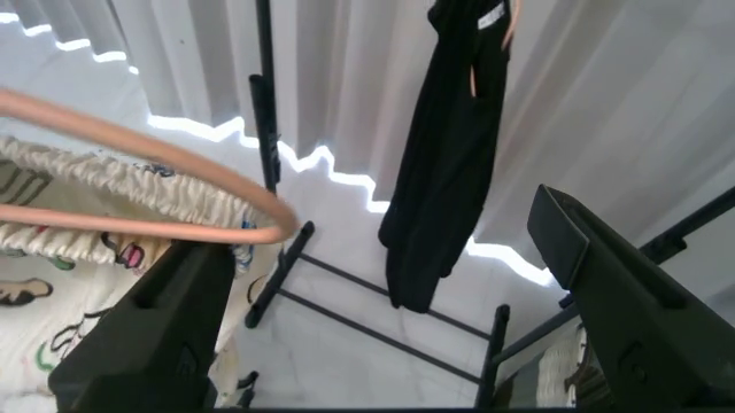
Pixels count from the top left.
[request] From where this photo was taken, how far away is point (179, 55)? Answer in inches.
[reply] 55.7 inches.
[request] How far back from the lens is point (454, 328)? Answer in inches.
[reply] 47.4 inches.
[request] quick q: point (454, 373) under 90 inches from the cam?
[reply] Yes.
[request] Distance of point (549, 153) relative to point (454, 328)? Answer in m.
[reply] 0.622 metres.
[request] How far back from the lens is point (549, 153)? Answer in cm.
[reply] 108.4 centimetres.
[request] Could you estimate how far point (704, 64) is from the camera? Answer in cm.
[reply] 77.0 centimetres.
